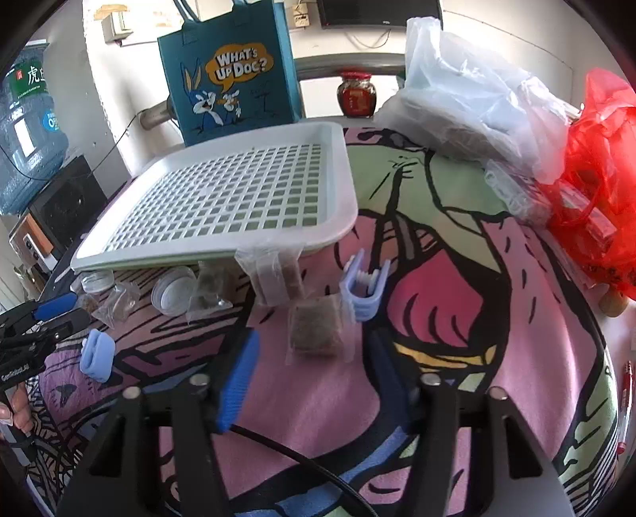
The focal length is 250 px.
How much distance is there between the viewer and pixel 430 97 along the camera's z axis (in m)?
0.264

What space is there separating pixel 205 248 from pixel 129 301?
3.62 inches

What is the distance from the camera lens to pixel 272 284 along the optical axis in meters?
0.127

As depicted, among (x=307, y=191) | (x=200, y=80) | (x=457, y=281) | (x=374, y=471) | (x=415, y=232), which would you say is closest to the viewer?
(x=374, y=471)

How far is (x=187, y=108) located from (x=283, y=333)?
1.663 feet

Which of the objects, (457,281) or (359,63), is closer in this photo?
(457,281)

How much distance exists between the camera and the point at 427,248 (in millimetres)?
165

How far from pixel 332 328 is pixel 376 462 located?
0.242 feet

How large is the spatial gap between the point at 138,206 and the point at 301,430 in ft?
1.118

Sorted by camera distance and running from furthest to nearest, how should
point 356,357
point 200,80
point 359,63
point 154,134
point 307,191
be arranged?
1. point 154,134
2. point 359,63
3. point 200,80
4. point 307,191
5. point 356,357

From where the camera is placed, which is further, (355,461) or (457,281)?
(457,281)

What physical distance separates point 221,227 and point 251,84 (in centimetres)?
35.6

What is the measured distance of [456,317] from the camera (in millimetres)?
127

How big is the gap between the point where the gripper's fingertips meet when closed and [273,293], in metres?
0.033

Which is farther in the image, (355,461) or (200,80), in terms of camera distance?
(200,80)

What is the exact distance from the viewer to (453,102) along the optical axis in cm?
24.3

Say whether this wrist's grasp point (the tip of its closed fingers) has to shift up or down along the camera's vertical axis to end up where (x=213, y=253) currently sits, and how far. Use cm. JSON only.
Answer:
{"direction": "up", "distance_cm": 4.6}

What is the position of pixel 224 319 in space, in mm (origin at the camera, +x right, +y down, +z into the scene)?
(-60, 33, 150)

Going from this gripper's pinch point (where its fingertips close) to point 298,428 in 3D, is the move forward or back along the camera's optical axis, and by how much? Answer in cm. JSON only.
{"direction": "back", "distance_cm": 2.9}

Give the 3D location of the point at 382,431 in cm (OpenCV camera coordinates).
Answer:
(3.2, 7.7, 9.3)

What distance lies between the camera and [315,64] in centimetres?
38.6

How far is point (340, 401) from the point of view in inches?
4.22

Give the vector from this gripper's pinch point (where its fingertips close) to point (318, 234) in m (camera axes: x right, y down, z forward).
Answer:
(0.001, -0.056, 0.011)

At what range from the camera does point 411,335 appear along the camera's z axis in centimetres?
12.6

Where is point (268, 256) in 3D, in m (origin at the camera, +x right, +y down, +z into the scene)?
(-0.023, -0.006, 0.120)

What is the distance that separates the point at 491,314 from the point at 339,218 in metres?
0.116

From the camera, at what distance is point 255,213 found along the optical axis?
20.3 cm
